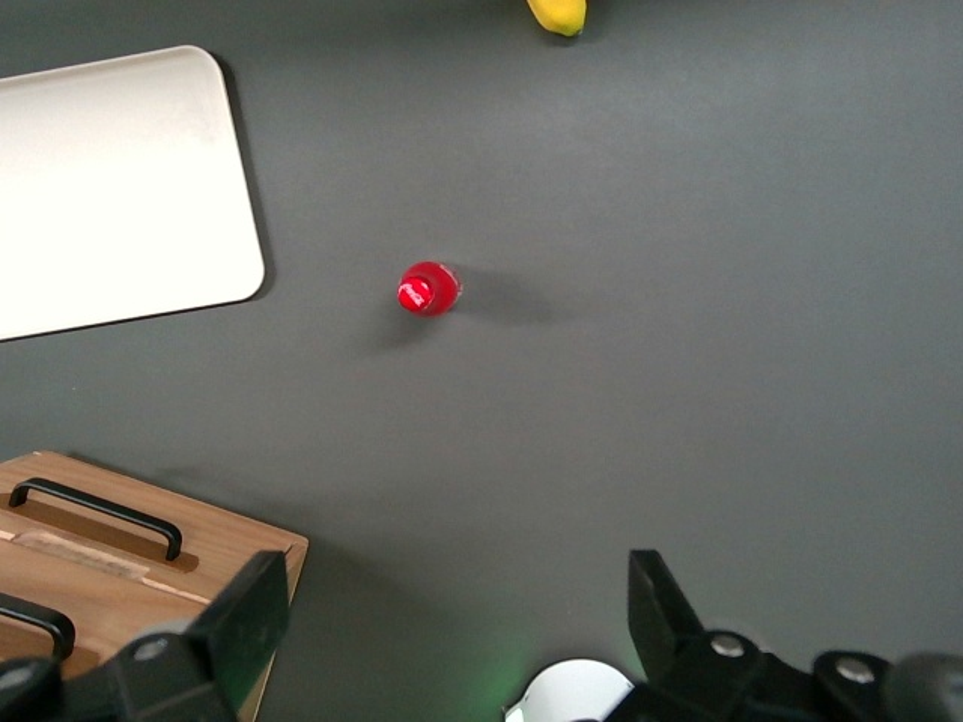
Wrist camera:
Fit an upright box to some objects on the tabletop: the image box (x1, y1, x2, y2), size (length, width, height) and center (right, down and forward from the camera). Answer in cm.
1. red bottle: [397, 260, 462, 316], [5.2, 4.8, 12.4], [-4.8, -7.4, 58.6] cm

